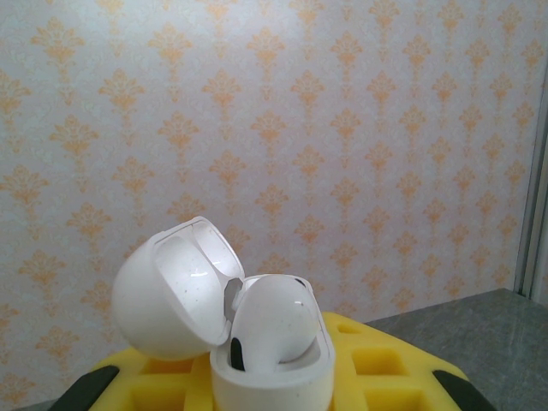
1. Depth to pixel (535, 35), please. (Unit: inches) A rough figure will do. Answer in JSON.
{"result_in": 27}
2. Quick check: how far is the white charging case at (272, 390) from pixel (516, 240)? (Unit: inches) A rough figure will do. Answer in JSON.
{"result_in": 37}
3. What's the difference between how far pixel (516, 240) is and how far the white charging case at (272, 390) is from the camera? (Unit: inches) A rough figure will do. Answer in JSON.
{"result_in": 29}
4. How far does the camera sit from pixel (306, 197)? (Unit: inches) A rough figure will do. Answer in JSON.
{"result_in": 24}
5. distance from pixel (14, 119) to pixel (75, 75)? (Unit: inches) A rough figure will do. Answer in JSON.
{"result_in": 4}
6. Is pixel (302, 345) further away from the camera than pixel (14, 119)? Answer in JSON.
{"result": false}
7. What's the distance from my viewpoint to pixel (17, 185)? (Unit: inches) A rough figure will do. Answer in JSON.
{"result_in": 18}
8. From the camera's point of view, is pixel (75, 75) more than 40 inches away? Answer in JSON.
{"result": false}
